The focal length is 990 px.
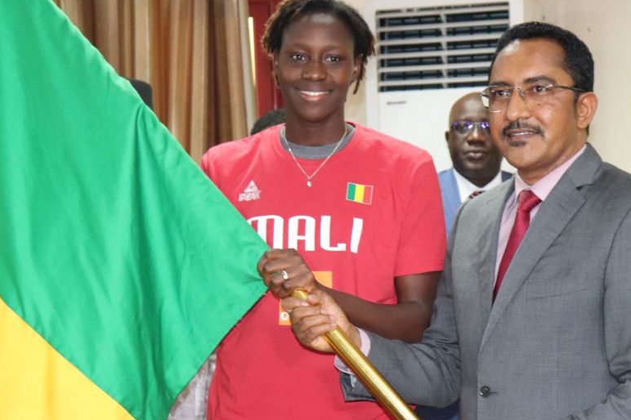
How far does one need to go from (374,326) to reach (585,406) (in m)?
0.51

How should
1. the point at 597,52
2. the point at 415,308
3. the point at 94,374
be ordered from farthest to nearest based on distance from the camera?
the point at 597,52
the point at 415,308
the point at 94,374

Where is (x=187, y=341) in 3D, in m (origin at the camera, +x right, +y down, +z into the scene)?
(-0.23, 0.24, 1.81)

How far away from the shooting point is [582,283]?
166cm

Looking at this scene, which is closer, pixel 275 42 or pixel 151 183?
pixel 151 183

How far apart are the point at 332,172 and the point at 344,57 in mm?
278

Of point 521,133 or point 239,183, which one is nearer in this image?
point 521,133

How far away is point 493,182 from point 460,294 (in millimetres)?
2055

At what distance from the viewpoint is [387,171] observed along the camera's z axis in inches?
85.8

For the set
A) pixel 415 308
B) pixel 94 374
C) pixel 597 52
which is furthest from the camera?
pixel 597 52

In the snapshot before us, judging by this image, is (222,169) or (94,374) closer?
(94,374)

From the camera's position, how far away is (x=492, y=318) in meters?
1.74

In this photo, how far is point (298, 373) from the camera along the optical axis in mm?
2119

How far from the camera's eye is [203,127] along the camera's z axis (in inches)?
188

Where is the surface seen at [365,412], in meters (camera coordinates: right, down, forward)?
(0.11, 0.43, 2.12)

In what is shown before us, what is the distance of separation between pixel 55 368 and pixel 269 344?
52 cm

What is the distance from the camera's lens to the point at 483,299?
5.93ft

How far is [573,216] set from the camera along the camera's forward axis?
173 cm

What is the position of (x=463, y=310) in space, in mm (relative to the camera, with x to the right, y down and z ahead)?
(279, 190, 1859)

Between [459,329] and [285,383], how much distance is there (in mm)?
438

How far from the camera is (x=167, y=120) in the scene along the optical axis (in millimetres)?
4856

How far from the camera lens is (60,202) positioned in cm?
180

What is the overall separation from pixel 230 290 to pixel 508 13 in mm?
3257
